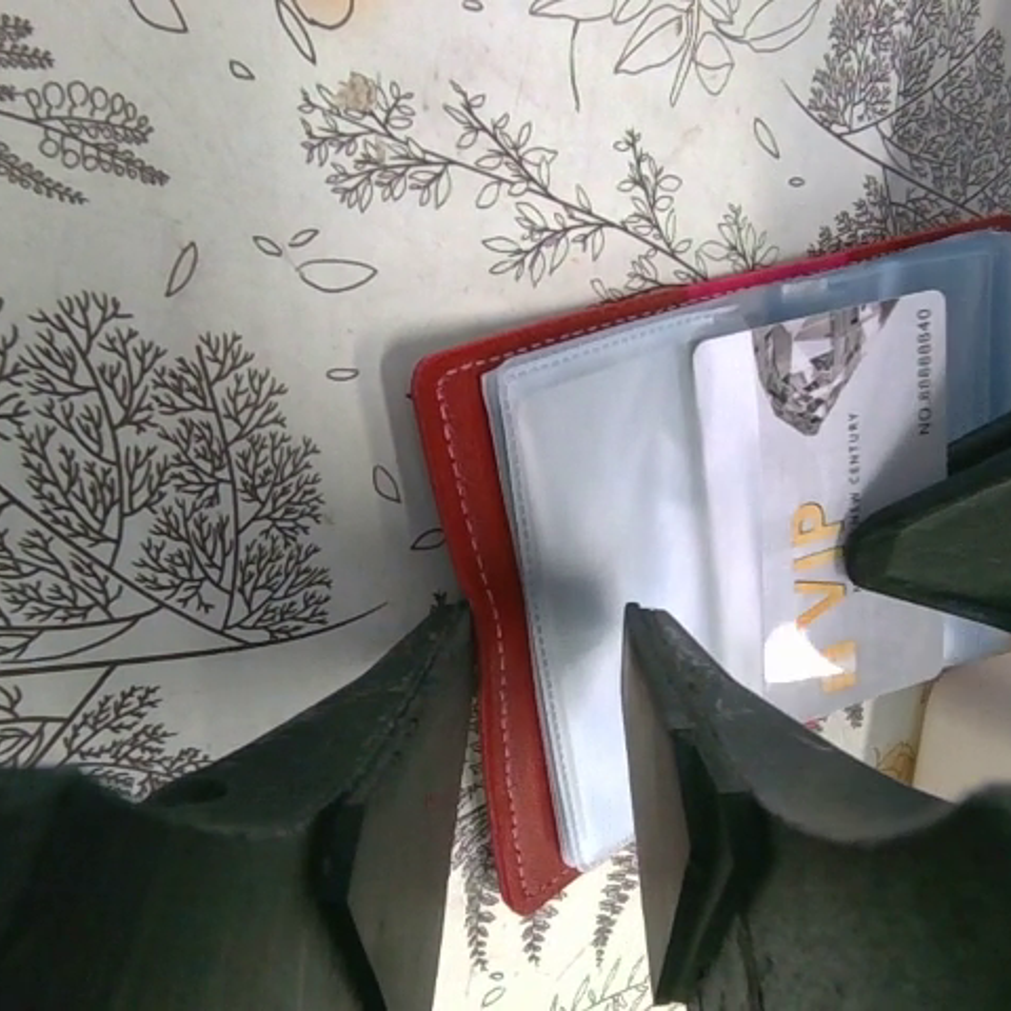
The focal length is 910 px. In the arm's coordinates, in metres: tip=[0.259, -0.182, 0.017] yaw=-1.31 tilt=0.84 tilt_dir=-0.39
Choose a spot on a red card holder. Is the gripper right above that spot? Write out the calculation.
Red card holder: at (536, 873)
Where the gripper would land: (540, 624)
Gap right in the picture: about -0.001 m
Gap up in the picture: about -0.049 m
Picture right, in the arm's axes = (cos(yaw), sin(yaw)) = (cos(-1.31), sin(-1.31)) = (0.258, -0.966)
Picture up, in the arm's axes = (-sin(yaw), cos(yaw)) = (0.966, 0.258)
Move = gap right * picture right + gap up * picture up = -0.001 * (0.258, -0.966) + (-0.049) * (0.966, 0.258) = (-0.048, -0.012) m
New position = tip + move = (0.259, -0.182) + (-0.048, -0.012) = (0.211, -0.194) m
Length of the move = sqrt((-0.048)^2 + (-0.012)^2) = 0.049 m
Lined up (within 0.02 m)? 0.049 >= 0.02, so no
